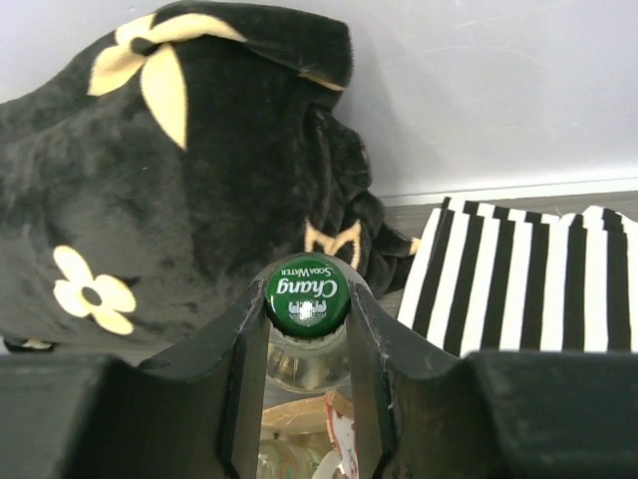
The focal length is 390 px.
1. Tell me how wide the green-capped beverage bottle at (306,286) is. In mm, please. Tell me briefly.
The green-capped beverage bottle at (306,286) is roughly 23 millimetres across.
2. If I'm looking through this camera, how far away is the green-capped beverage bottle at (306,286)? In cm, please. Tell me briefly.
The green-capped beverage bottle at (306,286) has a depth from the camera of 12.4 centimetres.
